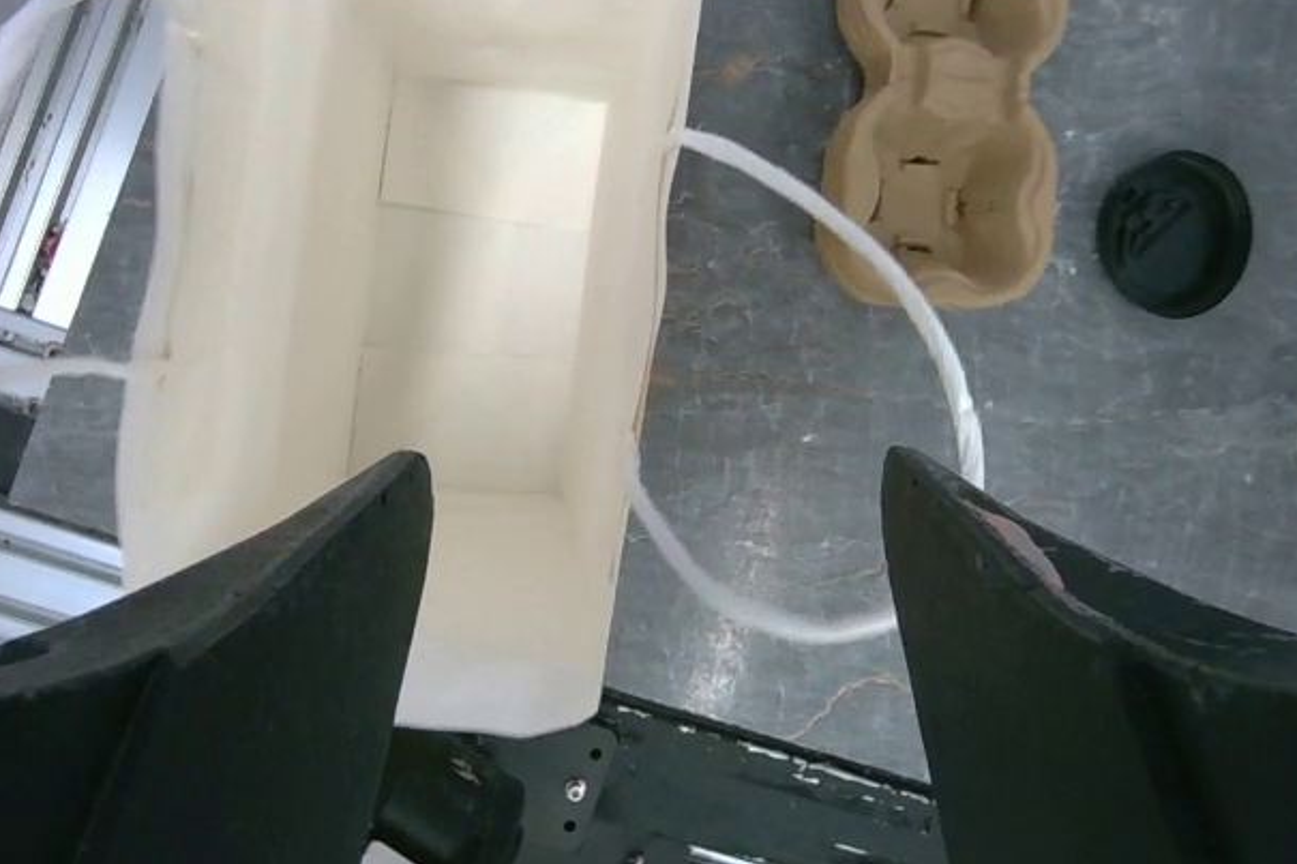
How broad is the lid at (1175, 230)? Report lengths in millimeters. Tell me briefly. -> The estimated width of the lid at (1175, 230) is 89 millimeters.
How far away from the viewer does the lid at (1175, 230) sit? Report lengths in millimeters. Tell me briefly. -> The lid at (1175, 230) lies at roughly 517 millimeters from the camera.
